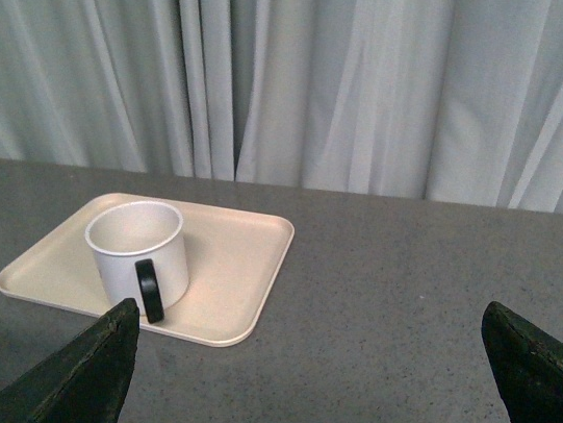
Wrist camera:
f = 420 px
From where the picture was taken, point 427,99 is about 22.3 inches away.
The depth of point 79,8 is 23.2 inches.
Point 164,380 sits 14.1 inches from the camera.
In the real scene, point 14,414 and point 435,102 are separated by 23.0 inches, point to point.
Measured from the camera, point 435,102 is 22.1 inches away.
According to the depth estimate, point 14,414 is 2.4 inches from the camera.
